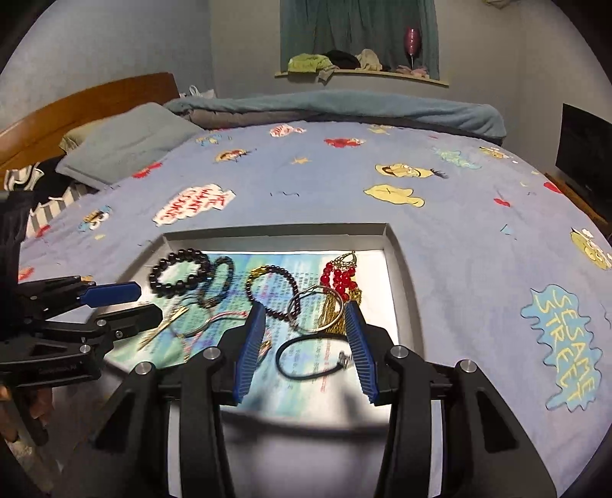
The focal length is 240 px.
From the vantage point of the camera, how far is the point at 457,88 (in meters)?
1.421

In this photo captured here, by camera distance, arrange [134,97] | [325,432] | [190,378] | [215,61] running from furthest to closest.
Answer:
[215,61] → [134,97] → [325,432] → [190,378]

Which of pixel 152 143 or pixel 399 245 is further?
pixel 152 143

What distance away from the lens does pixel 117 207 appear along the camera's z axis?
0.445m

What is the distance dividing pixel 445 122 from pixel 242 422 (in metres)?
1.178

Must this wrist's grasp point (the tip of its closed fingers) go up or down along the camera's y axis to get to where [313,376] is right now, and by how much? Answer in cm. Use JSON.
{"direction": "down", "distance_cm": 5.1}

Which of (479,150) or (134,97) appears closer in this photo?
(479,150)

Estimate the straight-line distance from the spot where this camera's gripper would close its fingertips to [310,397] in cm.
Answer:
6.1

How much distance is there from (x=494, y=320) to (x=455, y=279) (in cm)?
6.2

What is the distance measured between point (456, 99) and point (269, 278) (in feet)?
7.909

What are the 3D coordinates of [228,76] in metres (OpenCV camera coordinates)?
(-0.752, -1.770, 1.809)

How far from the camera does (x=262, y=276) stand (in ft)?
0.793

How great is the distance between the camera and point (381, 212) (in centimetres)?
31.7

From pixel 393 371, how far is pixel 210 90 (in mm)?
2292

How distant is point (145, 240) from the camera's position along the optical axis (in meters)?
0.324

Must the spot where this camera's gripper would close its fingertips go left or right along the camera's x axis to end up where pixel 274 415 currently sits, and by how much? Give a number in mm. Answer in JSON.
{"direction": "left", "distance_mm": 20}

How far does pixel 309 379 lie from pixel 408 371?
102 mm

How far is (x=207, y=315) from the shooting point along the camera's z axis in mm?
205

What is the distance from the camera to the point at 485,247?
23.3cm

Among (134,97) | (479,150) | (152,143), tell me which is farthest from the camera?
(134,97)

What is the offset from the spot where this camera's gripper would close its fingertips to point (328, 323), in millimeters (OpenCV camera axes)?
(20, 22, 56)

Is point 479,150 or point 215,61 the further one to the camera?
point 215,61

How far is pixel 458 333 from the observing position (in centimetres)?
15.5

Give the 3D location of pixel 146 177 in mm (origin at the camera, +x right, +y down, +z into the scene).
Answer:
(-475, -224, 574)

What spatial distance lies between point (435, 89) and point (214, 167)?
7.007 ft

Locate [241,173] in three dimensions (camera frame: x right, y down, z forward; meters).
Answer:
(-0.141, -0.179, 0.508)

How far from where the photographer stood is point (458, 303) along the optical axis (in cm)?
17.9
